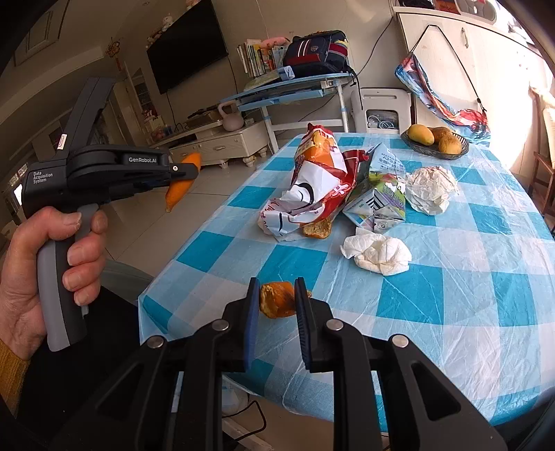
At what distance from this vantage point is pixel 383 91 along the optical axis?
2.937 ft

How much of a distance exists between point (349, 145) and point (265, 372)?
40.3 centimetres

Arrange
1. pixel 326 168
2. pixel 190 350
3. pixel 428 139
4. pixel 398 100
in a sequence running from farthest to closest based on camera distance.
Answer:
pixel 398 100 > pixel 428 139 > pixel 326 168 > pixel 190 350

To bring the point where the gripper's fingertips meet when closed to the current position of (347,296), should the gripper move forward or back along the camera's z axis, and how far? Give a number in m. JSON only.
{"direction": "forward", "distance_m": 0.026}

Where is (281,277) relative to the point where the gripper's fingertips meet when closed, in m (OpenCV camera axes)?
(0.002, 0.003, 0.058)

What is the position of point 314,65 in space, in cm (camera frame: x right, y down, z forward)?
(18.5, -82.9, 80.8)

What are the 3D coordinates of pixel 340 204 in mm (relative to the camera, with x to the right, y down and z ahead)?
(63, -28, 209)

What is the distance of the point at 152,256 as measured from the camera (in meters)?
1.052

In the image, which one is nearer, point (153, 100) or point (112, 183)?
point (112, 183)

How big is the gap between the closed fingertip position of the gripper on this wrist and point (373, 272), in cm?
8.7

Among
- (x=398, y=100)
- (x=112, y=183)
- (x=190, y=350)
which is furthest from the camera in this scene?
(x=398, y=100)

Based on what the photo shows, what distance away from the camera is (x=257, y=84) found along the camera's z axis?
1090 mm

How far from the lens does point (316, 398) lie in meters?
0.101

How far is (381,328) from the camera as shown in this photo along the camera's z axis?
126mm

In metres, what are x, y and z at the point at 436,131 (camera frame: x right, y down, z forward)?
(0.321, -0.204, 0.305)

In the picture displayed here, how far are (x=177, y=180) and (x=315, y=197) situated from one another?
0.445 ft

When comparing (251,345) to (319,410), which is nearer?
(251,345)

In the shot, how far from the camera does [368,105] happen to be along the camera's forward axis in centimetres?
99.3

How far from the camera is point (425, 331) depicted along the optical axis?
111 mm

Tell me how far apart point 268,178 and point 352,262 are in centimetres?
22.4

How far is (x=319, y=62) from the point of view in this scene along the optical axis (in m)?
0.786

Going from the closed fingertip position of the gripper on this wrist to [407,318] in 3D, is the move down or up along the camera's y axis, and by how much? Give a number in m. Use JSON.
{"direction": "down", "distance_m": 0.026}

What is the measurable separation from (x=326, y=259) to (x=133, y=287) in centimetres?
52.6

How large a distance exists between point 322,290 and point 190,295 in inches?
4.92

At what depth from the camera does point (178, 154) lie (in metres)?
1.988

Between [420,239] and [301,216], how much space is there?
121 millimetres

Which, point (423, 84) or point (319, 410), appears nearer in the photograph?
point (319, 410)
